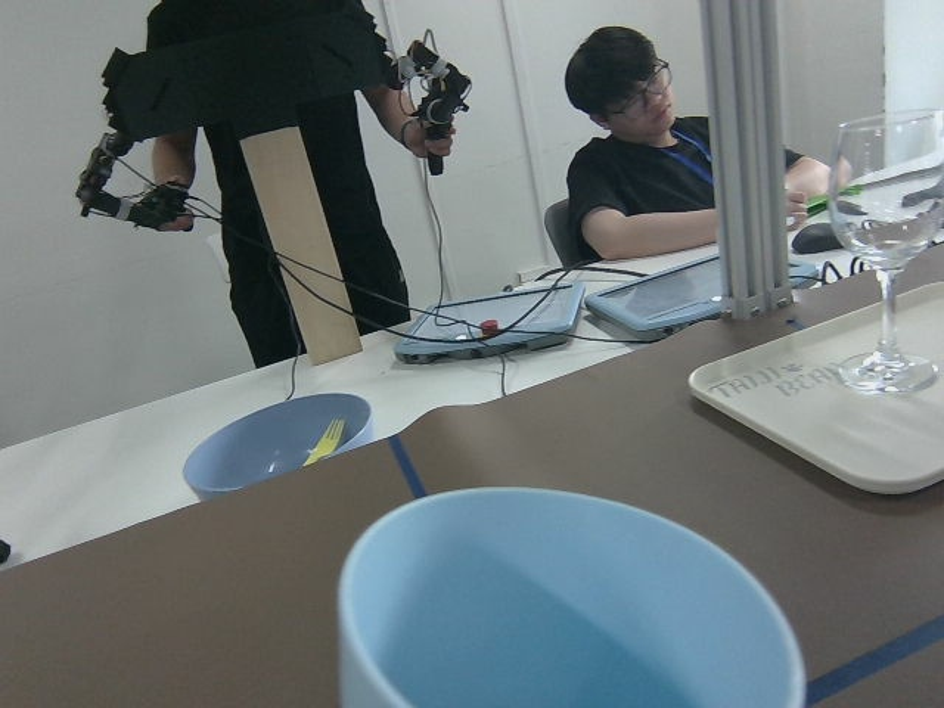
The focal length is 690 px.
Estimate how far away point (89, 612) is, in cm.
48.6
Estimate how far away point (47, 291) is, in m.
2.188
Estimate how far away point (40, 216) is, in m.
2.122
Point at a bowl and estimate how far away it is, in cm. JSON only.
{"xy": [509, 596], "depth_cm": 17.7}
